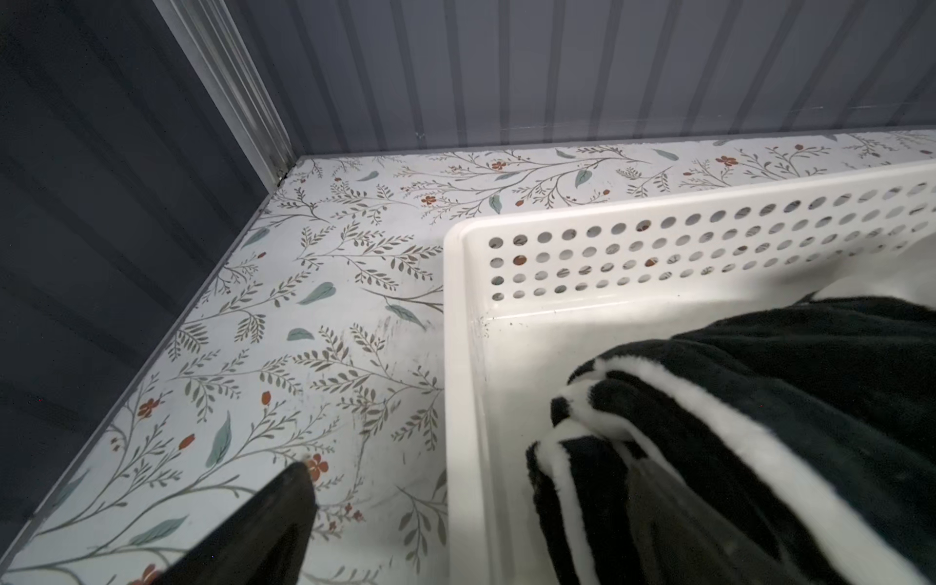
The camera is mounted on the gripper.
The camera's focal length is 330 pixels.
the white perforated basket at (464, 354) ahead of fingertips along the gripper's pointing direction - 5.4 centimeters
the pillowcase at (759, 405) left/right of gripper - right
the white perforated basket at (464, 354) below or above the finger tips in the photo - above
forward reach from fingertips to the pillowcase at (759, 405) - 1.1 centimeters
